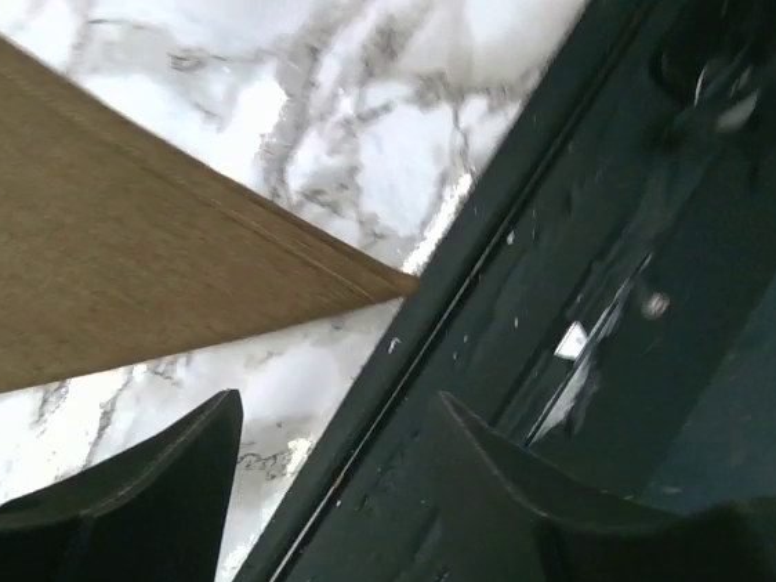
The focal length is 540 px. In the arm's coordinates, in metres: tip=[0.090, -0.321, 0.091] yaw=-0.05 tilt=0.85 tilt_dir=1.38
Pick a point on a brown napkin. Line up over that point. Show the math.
Brown napkin: pixel (79, 248)
Spot straight below the gripper: (314, 376)
Gap right in the picture ≈ -0.091 m
Gap up in the picture ≈ 0.053 m
Picture right, in the arm's axes = (cos(yaw), sin(yaw)) = (cos(-0.05), sin(-0.05)) = (0.999, -0.050)
Picture up, in the arm's axes = (-sin(yaw), cos(yaw)) = (0.050, 0.999)
Move = gap right × picture right + gap up × picture up = -0.091 × (0.999, -0.050) + 0.053 × (0.050, 0.999) = (-0.088, 0.057) m
Target = tip + move = (0.090, -0.321) + (-0.088, 0.057) = (0.002, -0.264) m
Distance to move = √((-0.088)² + 0.057²) = 0.105 m
Lined up before moving (within 0.02 m)? 0.105 ≥ 0.02, so no
